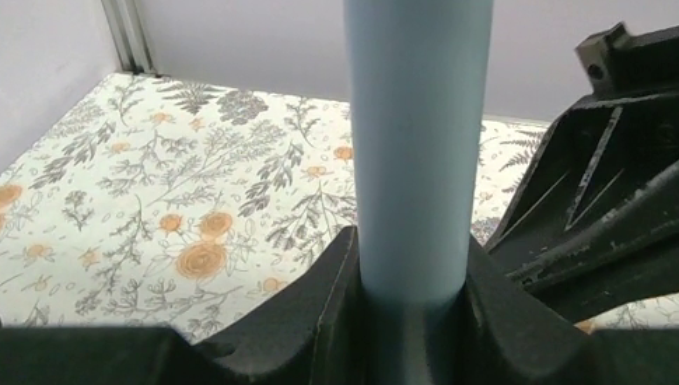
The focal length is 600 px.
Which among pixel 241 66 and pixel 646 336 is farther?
pixel 241 66

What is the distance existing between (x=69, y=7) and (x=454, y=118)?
69.9cm

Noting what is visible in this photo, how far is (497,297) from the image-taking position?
0.10 m

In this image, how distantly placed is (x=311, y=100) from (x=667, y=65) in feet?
1.73

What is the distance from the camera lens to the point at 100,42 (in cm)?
73.1

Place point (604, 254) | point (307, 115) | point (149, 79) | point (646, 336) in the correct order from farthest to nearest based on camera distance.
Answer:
point (149, 79)
point (307, 115)
point (604, 254)
point (646, 336)

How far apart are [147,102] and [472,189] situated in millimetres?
647

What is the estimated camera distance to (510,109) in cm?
69.2

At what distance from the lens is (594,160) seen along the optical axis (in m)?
0.17

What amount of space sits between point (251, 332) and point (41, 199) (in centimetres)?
55.7

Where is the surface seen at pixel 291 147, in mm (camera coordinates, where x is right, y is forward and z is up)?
(-45, 614, 46)

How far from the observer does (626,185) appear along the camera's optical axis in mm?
162

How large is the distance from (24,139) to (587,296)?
2.057ft

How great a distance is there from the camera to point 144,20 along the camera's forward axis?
0.75 metres

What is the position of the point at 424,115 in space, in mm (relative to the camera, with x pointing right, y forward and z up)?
(11, 76, 10)

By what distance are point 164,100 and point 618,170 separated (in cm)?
59.6

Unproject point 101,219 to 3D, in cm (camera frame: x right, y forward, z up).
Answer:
(-20.4, 55.6, -2.2)

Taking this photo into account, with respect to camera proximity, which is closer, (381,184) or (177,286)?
(381,184)

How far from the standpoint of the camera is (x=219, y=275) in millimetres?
499

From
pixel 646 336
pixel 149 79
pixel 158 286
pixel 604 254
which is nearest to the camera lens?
pixel 646 336

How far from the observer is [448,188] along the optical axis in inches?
3.37

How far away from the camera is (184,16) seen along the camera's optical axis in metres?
0.73

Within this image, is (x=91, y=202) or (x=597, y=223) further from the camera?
(x=91, y=202)
